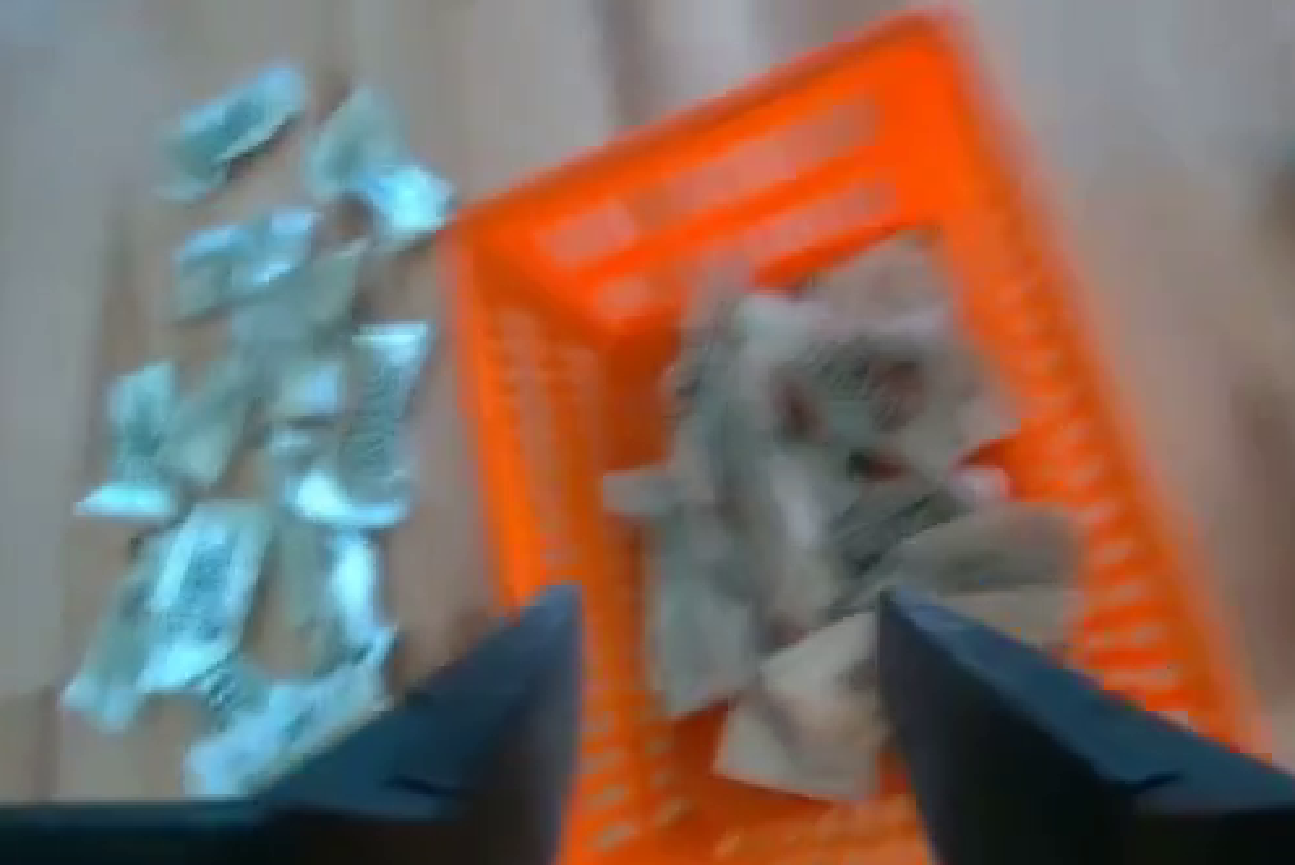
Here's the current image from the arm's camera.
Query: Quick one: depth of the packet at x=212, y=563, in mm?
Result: Measured from the camera, the packet at x=212, y=563 is 256 mm away.
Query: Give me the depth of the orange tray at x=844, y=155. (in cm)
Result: Seen from the camera, the orange tray at x=844, y=155 lies at a depth of 18.3 cm.
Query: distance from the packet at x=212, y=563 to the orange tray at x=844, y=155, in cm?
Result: The packet at x=212, y=563 and the orange tray at x=844, y=155 sit about 21.3 cm from each other.
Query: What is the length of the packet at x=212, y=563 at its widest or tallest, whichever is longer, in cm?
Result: Taking its longest dimension, the packet at x=212, y=563 measures about 5.6 cm.
